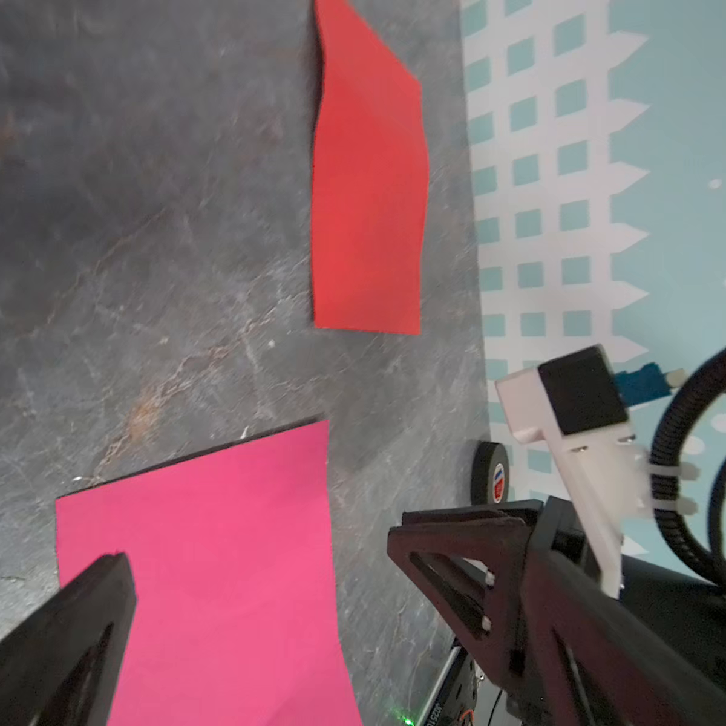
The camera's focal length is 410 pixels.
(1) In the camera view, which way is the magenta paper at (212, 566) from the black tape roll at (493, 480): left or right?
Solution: left
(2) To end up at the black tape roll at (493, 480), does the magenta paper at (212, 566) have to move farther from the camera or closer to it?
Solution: farther
